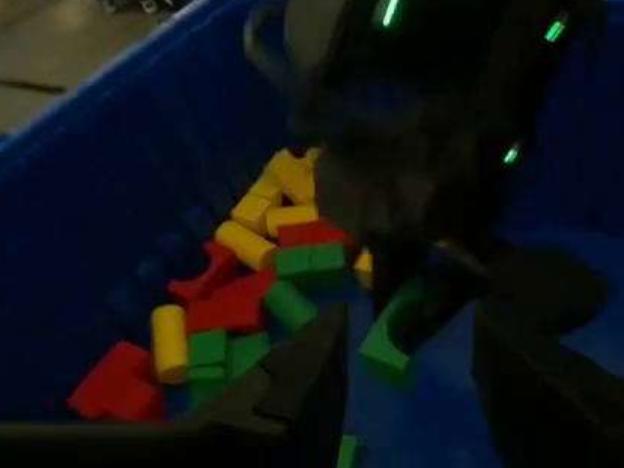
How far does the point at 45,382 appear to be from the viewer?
0.387 m

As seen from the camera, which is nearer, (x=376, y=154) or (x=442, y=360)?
(x=376, y=154)

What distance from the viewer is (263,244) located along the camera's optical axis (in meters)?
0.461

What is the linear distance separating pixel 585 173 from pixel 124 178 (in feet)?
1.206

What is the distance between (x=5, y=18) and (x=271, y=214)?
15.511 ft

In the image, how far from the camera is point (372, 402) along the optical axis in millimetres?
368

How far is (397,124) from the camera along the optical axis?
8.54 inches

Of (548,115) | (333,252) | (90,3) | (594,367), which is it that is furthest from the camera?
(90,3)

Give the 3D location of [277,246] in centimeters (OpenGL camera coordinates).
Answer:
(-3.1, -1.1, -46.3)

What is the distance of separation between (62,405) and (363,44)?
14.45 inches

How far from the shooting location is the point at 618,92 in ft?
1.029

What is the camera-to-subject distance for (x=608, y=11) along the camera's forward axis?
0.949 ft

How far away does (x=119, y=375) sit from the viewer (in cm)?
40.7

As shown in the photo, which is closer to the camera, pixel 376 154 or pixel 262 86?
pixel 376 154

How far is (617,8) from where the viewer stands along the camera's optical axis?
0.939 ft

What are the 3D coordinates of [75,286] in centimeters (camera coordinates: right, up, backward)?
(-17.6, -4.0, -38.8)

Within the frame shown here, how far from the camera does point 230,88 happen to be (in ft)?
1.493

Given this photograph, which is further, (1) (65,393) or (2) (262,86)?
(2) (262,86)

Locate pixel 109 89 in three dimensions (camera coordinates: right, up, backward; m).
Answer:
(-0.146, 0.105, -0.374)

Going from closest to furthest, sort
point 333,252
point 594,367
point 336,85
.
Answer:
point 594,367 < point 336,85 < point 333,252

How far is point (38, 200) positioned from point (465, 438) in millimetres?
336

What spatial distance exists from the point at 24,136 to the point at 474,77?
28.7 cm

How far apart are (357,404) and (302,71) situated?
0.854 feet
